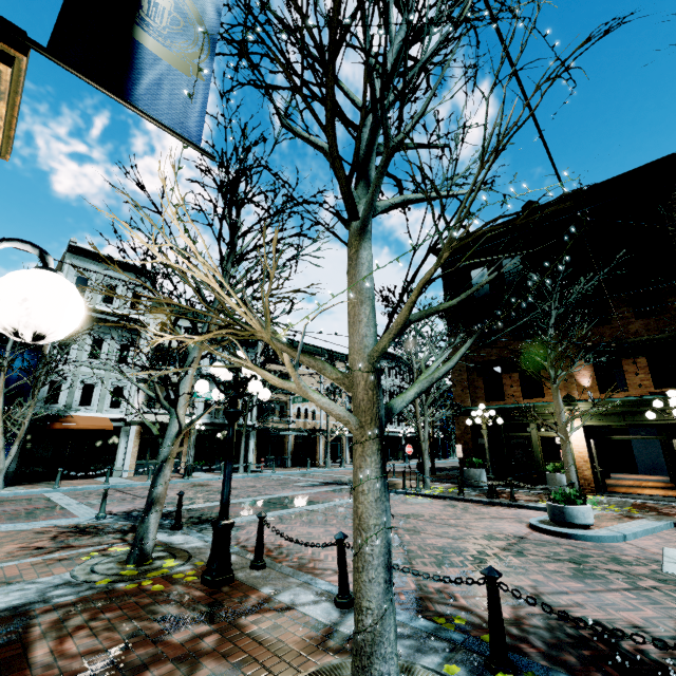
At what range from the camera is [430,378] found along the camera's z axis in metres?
3.26

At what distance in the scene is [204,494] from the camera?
14.9 m

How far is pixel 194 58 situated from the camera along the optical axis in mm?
2266

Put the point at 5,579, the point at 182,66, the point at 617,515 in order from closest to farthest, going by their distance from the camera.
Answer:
the point at 182,66 < the point at 5,579 < the point at 617,515

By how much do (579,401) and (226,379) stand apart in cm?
1569

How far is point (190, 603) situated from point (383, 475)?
3.84m

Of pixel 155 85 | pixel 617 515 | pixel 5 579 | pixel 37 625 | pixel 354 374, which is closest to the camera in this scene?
pixel 155 85

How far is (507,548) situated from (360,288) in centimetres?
753

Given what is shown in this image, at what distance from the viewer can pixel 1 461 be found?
15.2 m

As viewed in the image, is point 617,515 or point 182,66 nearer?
point 182,66

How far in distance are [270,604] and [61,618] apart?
8.41 feet

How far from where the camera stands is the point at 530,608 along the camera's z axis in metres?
4.75

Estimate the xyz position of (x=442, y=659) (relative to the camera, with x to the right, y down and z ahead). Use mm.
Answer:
(1044, 3228, 3393)

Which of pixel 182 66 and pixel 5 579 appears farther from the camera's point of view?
pixel 5 579

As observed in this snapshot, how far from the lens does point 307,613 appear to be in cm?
430

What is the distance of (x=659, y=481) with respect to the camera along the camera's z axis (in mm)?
19719

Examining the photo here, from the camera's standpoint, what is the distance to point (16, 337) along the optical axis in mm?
1342

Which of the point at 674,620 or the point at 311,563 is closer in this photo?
the point at 674,620

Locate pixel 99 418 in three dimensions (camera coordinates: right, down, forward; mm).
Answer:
(-14424, 4893, 20469)

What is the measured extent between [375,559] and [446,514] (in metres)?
9.77

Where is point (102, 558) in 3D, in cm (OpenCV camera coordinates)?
(-436, 408, 627)

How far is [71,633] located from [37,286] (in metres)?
4.80

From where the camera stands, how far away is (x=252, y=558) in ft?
20.7
